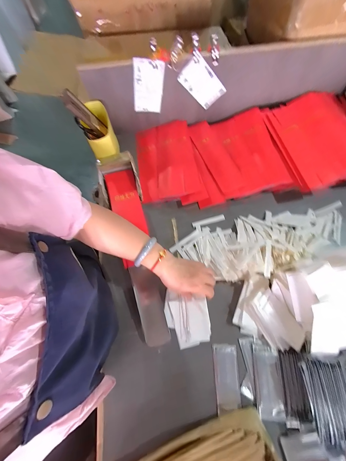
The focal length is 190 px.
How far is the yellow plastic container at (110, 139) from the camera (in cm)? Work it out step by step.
Opposite edges: (87, 101), (108, 157)
Actual span ≈ 17.3 cm
Span in the image = √((108 − 87)² + (157 − 101)²) = 60 px
Distance from the camera = focal length × actual span ÷ span in the image = 190 × 17.3 ÷ 60 = 54.8 cm
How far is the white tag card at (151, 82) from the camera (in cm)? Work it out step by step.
Opposite edges: (149, 58), (147, 112)
Actual span ≈ 15.2 cm
Span in the image = √((149 − 147)² + (112 − 58)²) = 54 px
Distance from the camera = focal length × actual span ÷ span in the image = 190 × 15.2 ÷ 54 = 53.5 cm
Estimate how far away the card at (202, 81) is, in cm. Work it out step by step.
Opposite edges: (186, 64), (218, 98)
Actual span ≈ 13.5 cm
Span in the image = √((218 − 186)² + (98 − 64)²) = 47 px
Distance from the camera = focal length × actual span ÷ span in the image = 190 × 13.5 ÷ 47 = 54.6 cm
